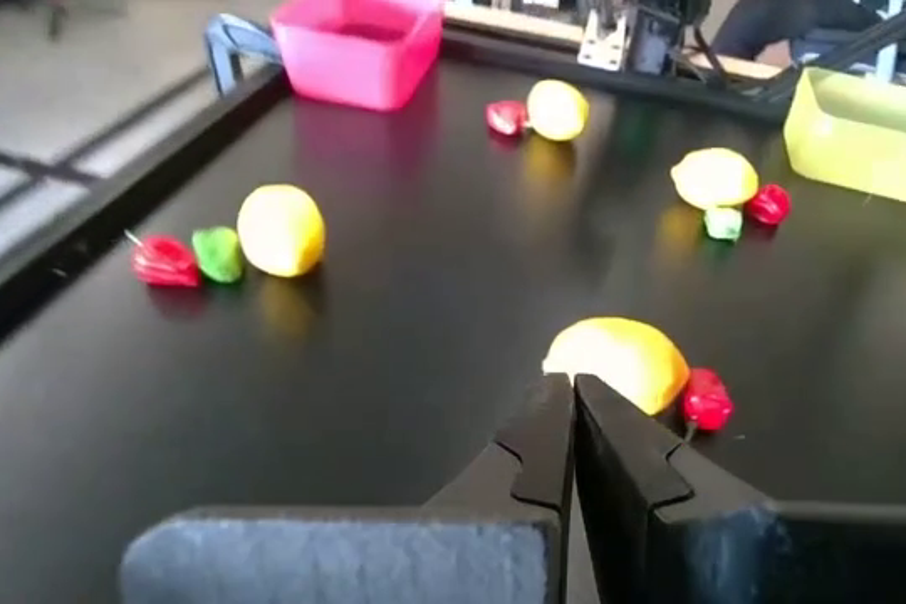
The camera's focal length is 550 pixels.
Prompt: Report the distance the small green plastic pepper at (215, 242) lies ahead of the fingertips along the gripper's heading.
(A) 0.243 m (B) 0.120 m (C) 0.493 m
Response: (A) 0.243 m

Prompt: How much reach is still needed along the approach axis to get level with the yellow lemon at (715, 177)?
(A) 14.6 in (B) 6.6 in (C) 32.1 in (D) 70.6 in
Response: (A) 14.6 in

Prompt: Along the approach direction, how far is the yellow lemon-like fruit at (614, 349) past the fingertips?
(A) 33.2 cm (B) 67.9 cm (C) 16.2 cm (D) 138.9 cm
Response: (C) 16.2 cm

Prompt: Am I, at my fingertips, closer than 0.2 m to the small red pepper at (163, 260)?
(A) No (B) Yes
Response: (A) No

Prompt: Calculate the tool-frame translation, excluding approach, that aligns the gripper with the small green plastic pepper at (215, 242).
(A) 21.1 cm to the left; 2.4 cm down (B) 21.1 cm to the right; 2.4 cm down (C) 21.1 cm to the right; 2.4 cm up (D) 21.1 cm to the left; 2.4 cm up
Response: (A) 21.1 cm to the left; 2.4 cm down

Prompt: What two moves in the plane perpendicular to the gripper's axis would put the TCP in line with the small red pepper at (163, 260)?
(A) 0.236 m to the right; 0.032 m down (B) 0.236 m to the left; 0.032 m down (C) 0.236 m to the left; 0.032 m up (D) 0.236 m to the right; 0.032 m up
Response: (B) 0.236 m to the left; 0.032 m down

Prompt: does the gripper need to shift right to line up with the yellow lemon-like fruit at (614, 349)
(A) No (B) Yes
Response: (B) Yes

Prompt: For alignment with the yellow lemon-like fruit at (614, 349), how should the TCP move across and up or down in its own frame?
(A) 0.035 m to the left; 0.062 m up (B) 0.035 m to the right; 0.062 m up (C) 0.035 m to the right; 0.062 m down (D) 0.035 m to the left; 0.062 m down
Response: (C) 0.035 m to the right; 0.062 m down

